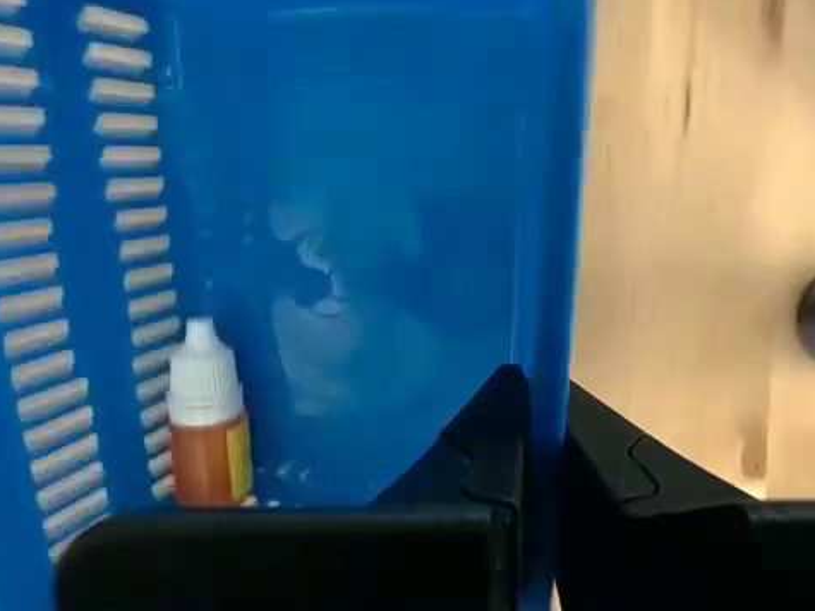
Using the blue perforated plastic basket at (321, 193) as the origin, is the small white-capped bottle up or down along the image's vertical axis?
down
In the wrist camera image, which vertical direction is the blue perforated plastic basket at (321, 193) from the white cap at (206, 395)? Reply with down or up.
up
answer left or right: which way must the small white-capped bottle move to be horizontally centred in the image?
right
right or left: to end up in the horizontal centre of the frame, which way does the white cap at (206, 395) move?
right
